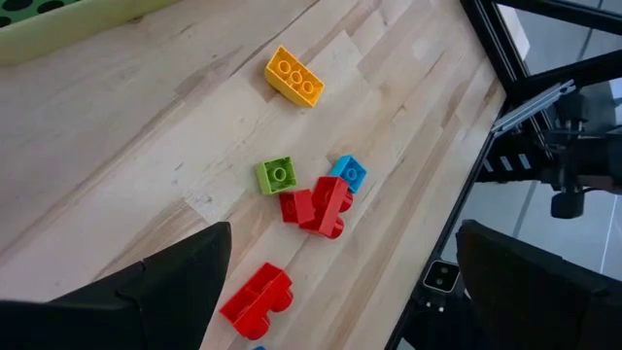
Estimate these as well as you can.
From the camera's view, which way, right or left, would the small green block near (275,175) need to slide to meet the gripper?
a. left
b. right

b.

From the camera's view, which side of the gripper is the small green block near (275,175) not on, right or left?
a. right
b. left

a.

